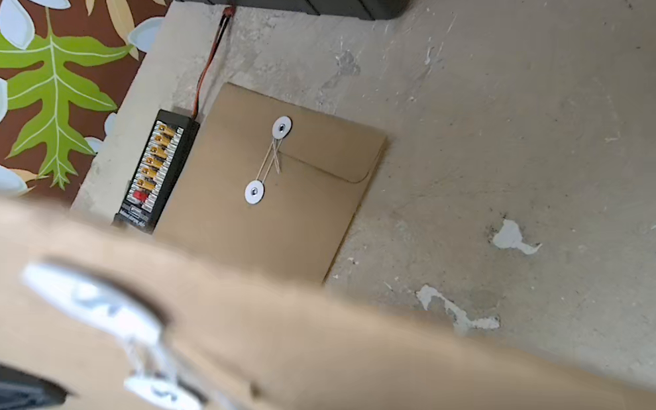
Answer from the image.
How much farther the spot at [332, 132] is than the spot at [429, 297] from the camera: 81 millimeters.
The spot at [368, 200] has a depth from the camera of 406 millimeters.
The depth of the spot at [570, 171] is 337 millimeters.
